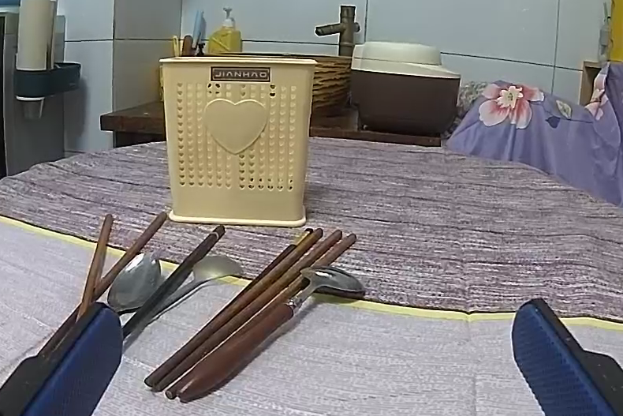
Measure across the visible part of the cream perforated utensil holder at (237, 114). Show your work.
Actual size: about 13.2 cm
Edges: (166, 137), (308, 143)
Size in the image = sqrt((308 - 166)^2 + (143 - 137)^2) = 142 px
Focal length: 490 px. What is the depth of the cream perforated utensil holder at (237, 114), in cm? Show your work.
Depth = focal length * actual size / size in the image = 490 * 13.2 / 142 = 45.5 cm
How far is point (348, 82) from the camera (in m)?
1.148
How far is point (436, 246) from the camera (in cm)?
42.3
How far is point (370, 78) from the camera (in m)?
0.974
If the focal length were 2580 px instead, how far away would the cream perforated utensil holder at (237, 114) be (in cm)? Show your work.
Depth = focal length * actual size / size in the image = 2580 * 13.2 / 142 = 239.8 cm
